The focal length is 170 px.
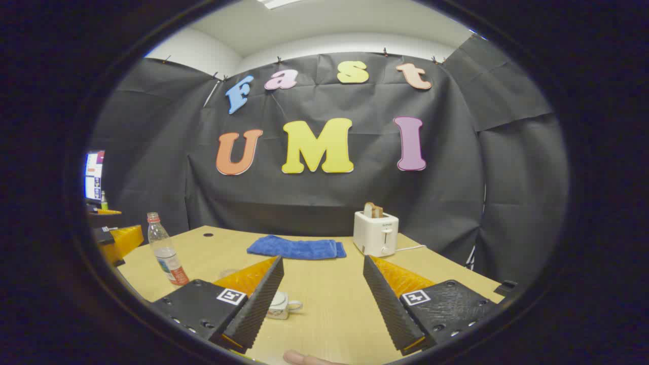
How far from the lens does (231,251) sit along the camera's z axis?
0.575m

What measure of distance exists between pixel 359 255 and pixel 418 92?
39.98 inches

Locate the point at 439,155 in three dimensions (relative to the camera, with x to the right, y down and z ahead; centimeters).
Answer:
(59.1, -24.1, 66.3)

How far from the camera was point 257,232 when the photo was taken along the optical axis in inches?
35.64

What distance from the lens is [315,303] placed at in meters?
0.310

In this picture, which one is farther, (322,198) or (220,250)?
(322,198)

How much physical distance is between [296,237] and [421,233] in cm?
66.1

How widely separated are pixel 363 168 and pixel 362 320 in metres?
0.693

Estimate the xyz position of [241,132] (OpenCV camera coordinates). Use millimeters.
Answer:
(-495, -460, 876)

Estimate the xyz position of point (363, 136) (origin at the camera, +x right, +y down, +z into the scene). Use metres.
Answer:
(0.204, -0.347, 0.757)

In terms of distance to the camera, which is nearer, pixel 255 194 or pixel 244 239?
pixel 244 239

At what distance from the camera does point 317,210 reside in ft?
2.712

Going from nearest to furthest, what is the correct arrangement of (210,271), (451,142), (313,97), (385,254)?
1. (210,271)
2. (385,254)
3. (451,142)
4. (313,97)

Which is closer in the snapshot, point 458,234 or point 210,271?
point 210,271

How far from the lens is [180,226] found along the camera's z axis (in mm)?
840

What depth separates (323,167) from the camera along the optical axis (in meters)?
0.807

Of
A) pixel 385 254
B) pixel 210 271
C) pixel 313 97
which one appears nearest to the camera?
pixel 210 271

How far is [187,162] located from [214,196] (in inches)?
14.57

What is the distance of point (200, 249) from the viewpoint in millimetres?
527

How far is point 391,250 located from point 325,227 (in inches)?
15.10

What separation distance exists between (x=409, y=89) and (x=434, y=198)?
70.9cm

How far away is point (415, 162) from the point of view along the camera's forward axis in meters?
0.701

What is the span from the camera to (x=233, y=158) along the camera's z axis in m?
0.876
